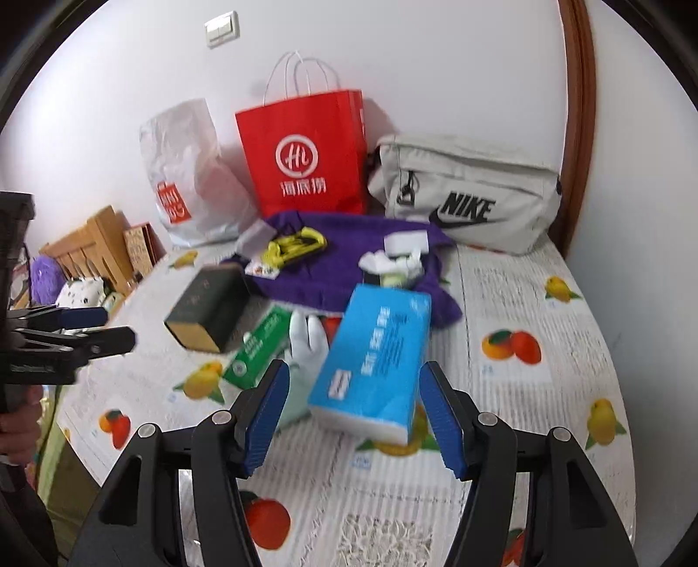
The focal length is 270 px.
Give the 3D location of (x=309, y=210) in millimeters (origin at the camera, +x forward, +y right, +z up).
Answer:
(523, -93, 176)

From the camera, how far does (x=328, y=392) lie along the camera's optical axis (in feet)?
0.700

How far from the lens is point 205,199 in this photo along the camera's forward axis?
0.448 metres

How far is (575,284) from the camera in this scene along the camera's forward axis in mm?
353

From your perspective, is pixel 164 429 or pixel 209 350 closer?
pixel 164 429

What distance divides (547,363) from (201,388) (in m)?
0.426

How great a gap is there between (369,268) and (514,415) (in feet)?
0.843

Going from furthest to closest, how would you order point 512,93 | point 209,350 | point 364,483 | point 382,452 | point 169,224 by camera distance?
point 169,224
point 512,93
point 209,350
point 382,452
point 364,483

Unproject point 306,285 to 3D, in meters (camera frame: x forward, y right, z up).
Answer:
(0.350, -0.064, 0.014)

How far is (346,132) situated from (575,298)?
0.481 m

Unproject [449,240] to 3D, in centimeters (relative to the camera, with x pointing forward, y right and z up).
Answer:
(42.0, 15.8, 9.3)

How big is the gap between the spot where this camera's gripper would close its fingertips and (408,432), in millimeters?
111

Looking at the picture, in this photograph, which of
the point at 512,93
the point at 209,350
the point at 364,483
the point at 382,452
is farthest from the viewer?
the point at 512,93

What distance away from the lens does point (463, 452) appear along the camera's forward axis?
6.5 centimetres

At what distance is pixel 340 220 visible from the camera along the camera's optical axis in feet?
1.630

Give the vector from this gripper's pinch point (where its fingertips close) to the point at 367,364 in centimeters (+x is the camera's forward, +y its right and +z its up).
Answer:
(9.8, 1.0, -2.2)

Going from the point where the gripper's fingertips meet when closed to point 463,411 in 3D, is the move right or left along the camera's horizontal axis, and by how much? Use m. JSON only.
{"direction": "right", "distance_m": 0.036}

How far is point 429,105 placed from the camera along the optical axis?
0.440 metres

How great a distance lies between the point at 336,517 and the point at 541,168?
55.5 centimetres

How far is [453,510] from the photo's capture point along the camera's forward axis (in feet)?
0.543

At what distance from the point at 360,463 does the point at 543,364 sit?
0.785ft

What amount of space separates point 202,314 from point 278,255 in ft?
0.527

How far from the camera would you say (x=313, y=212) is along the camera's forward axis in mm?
522

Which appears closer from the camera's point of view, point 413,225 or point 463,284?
point 463,284

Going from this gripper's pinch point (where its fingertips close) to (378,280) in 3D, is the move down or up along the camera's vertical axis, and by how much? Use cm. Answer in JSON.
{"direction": "up", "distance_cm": 5.8}

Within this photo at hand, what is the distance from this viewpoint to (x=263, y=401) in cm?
8.5

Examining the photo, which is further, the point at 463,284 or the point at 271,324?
the point at 463,284
